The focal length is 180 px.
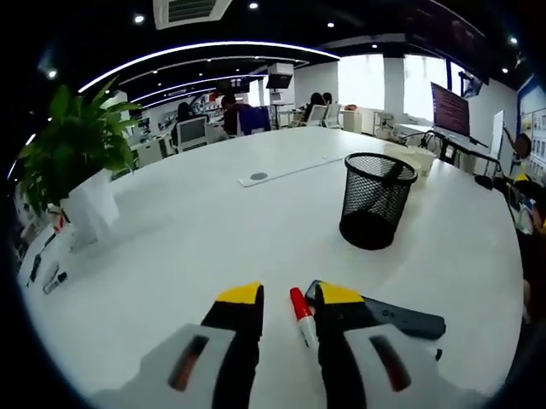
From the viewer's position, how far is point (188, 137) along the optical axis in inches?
80.08

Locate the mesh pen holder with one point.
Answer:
[376,198]

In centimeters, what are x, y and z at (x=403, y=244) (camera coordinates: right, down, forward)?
(16.0, 5.1, 20.2)

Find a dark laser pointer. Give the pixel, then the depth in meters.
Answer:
(401, 318), 0.109 meters

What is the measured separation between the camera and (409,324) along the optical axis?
0.103m

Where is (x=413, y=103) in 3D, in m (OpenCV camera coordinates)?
(3.096, -2.501, 2.962)

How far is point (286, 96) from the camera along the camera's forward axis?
5025 millimetres

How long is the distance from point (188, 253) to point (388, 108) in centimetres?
507.7

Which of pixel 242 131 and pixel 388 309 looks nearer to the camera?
pixel 388 309

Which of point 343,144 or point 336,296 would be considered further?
point 343,144

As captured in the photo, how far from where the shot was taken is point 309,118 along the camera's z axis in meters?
2.685

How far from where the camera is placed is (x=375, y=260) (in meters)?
0.187

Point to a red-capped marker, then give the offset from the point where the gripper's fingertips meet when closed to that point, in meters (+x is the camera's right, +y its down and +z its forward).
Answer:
(301, 314), offset (0.016, 0.040, 0.007)

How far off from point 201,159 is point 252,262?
51.1cm

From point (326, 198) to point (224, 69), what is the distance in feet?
20.751

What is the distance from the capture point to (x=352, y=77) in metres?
3.889

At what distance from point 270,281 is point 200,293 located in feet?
0.255

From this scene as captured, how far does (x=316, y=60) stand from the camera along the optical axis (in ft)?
13.544

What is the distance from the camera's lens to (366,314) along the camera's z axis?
2.56 inches

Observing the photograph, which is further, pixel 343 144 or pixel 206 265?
pixel 343 144
